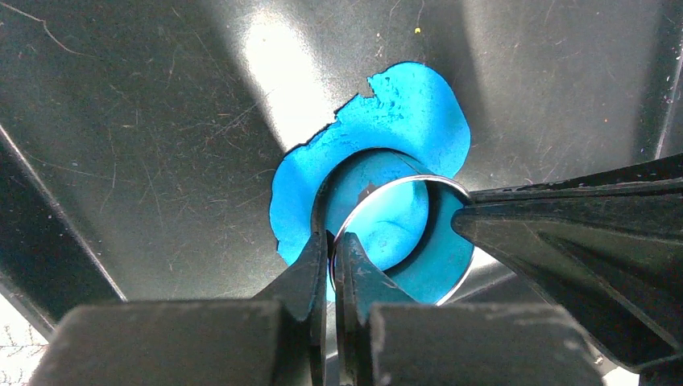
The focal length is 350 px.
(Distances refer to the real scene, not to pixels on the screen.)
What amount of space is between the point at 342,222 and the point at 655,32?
180mm

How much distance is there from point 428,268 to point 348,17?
0.368 ft

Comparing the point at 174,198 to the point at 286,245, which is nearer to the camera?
the point at 174,198

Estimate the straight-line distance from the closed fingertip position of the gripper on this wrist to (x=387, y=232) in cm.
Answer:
2.6

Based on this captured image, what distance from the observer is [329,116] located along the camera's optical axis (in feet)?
0.445

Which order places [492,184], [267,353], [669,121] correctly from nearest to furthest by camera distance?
1. [267,353]
2. [492,184]
3. [669,121]

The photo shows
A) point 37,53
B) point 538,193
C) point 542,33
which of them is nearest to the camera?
point 37,53

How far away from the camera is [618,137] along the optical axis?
190 mm

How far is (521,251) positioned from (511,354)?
0.367 ft

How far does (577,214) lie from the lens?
111 millimetres

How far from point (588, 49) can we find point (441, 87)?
79mm

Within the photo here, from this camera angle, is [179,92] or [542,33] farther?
[542,33]

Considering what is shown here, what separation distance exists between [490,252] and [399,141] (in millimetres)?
59

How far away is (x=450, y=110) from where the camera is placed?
0.489ft

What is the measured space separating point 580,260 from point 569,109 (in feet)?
0.307

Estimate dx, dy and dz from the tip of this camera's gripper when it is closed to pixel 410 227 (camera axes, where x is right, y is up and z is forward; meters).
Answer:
(0.035, 0.003, 0.014)

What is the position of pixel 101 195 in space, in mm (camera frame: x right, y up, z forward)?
(-84, -1, 122)

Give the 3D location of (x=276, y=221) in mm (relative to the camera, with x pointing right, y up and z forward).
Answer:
(-27, -12, 146)

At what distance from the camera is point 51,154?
11.2 cm

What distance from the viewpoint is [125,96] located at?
0.112 meters

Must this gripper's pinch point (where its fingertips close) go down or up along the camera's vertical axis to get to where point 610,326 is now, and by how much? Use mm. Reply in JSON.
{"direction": "down", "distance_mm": 28}

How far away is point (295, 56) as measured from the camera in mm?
123

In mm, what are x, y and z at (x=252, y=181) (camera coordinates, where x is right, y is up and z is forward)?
(-35, 5, 137)

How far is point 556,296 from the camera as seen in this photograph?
12.8cm

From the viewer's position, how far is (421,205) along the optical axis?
0.161 meters

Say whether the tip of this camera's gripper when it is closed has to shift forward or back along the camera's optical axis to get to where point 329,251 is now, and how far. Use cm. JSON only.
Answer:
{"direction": "back", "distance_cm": 2.4}

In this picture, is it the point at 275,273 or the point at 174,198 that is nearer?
the point at 174,198
